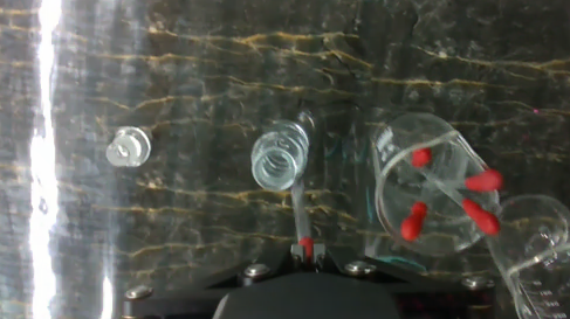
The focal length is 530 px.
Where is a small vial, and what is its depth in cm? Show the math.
Pixel: (128, 151)
Endpoints: (128, 126), (128, 166)
Apparent size = 166 - 126 = 40 px
Actual size: about 3.7 cm
Depth = focal length * actual size / apparent size = 530 * 3.7 / 40 = 49.0 cm
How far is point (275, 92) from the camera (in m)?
0.48
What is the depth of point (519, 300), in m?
0.44
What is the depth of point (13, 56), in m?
0.48
